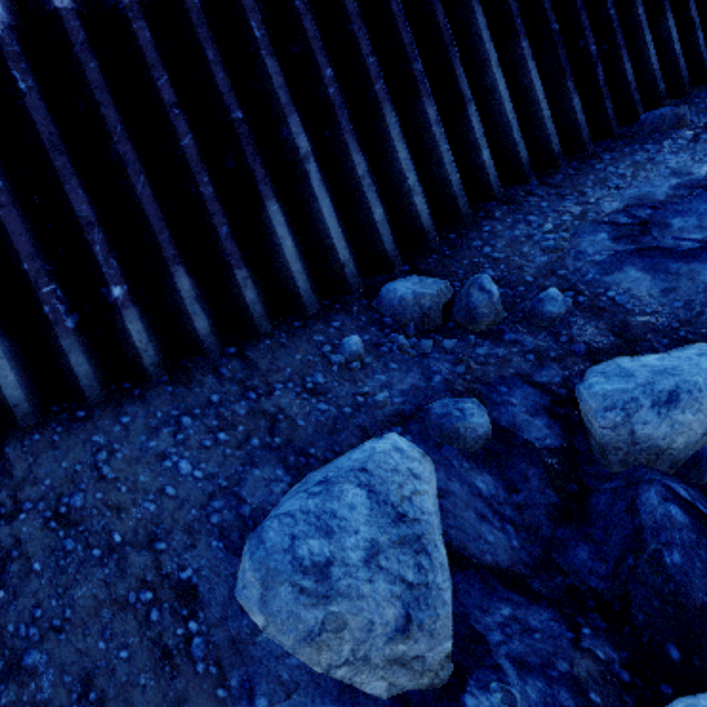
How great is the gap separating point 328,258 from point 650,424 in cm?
305

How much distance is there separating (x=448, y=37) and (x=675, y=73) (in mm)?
3561

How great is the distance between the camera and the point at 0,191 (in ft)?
13.7

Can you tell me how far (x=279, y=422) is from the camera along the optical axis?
4.28 meters

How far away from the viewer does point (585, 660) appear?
296 centimetres

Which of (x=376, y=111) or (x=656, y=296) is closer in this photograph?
(x=656, y=296)

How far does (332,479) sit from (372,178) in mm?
3729

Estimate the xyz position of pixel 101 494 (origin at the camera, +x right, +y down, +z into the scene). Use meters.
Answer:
(-1.63, 0.92, 3.70)

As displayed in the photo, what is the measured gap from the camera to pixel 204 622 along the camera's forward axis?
3.13m

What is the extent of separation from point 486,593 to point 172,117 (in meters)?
4.14

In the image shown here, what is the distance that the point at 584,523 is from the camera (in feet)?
11.8

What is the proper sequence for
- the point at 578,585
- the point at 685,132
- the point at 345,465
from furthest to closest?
1. the point at 685,132
2. the point at 578,585
3. the point at 345,465

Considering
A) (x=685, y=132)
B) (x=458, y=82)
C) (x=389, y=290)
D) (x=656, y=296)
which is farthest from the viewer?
(x=685, y=132)

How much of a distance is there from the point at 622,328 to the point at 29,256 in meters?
4.30

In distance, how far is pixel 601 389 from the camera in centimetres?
362

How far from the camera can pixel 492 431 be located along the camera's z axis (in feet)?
13.5

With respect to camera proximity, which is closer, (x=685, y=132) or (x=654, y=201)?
(x=654, y=201)

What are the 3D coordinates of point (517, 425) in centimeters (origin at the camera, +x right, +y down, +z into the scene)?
(106, 50, 415)

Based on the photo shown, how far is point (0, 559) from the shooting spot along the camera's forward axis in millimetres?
3317

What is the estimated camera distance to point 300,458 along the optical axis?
4.02 metres

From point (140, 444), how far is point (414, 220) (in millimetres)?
3447

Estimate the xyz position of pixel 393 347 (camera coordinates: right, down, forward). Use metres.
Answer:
(0.29, -0.02, 4.91)

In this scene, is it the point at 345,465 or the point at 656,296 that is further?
the point at 656,296
